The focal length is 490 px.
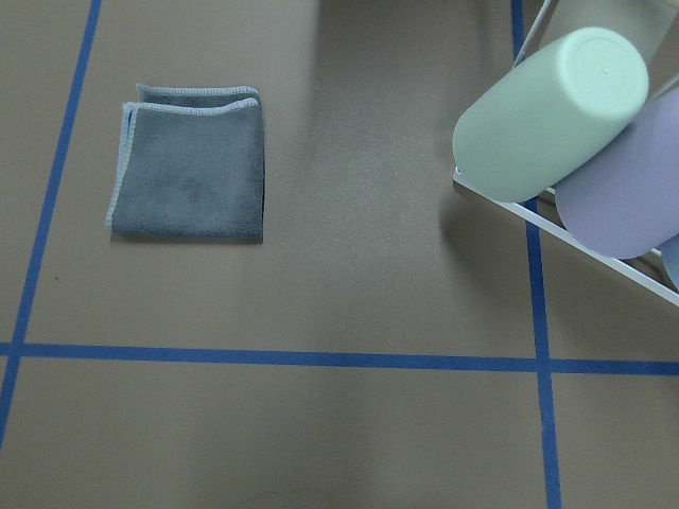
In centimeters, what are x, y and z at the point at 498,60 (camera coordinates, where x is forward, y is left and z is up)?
(43.9, -14.1, 17.2)

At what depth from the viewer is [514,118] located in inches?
10.89

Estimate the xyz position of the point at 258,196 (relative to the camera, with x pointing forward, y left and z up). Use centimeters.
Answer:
(40.0, 6.7, 4.6)

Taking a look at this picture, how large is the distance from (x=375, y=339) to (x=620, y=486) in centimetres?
19.7

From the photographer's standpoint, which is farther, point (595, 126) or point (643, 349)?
point (643, 349)

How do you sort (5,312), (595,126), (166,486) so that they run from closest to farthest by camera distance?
1. (595,126)
2. (166,486)
3. (5,312)

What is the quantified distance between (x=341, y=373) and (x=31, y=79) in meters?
0.389

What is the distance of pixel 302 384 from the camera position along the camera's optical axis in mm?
366

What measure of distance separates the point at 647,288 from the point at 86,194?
460 mm

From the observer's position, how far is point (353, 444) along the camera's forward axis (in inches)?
13.88

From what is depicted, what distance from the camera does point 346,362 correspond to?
0.369 m

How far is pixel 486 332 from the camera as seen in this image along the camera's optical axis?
0.372 m

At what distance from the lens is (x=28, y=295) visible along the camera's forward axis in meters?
0.391

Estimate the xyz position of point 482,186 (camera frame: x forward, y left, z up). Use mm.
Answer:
(334, -96, 46)

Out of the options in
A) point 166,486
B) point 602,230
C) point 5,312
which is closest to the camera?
point 602,230

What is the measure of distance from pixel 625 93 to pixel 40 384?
0.432m

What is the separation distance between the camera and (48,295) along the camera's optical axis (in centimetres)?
39.1

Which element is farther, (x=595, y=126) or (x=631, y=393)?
(x=631, y=393)

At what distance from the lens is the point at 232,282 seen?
15.32 inches

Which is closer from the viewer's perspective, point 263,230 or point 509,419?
point 509,419

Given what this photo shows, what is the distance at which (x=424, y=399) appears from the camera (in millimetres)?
360

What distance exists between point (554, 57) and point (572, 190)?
0.098m

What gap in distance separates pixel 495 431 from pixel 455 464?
38mm
